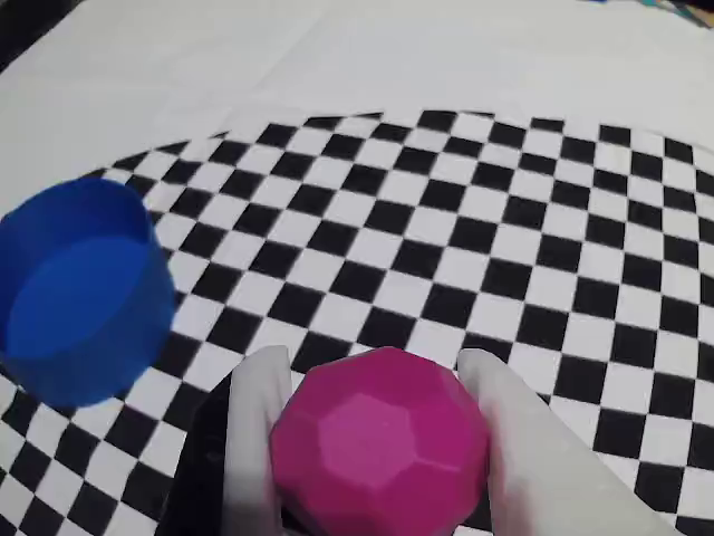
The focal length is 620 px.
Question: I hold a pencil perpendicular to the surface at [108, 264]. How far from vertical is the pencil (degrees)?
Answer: 1°

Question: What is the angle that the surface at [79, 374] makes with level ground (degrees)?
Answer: 90°

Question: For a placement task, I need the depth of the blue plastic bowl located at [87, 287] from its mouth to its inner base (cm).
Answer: 3.9 centimetres

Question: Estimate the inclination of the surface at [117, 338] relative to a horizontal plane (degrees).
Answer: 88°

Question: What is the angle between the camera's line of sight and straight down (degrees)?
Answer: 40°

